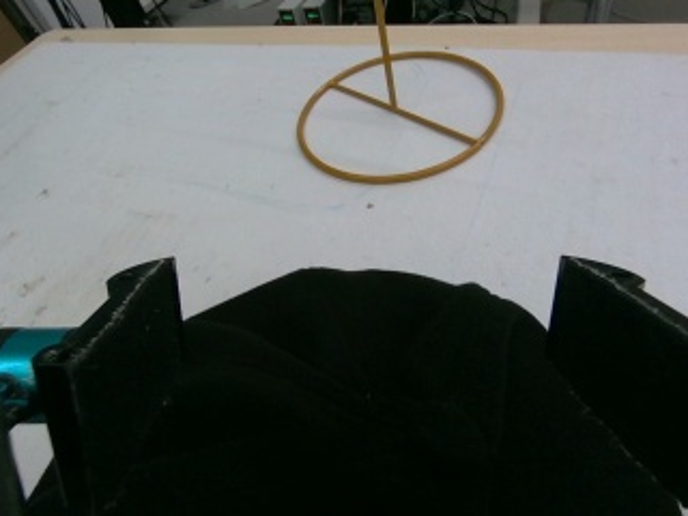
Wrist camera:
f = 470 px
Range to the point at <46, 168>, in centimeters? 42.9 cm
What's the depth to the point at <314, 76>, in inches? 16.7 in
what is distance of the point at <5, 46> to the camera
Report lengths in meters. 1.677 m
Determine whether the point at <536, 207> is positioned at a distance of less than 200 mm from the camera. no
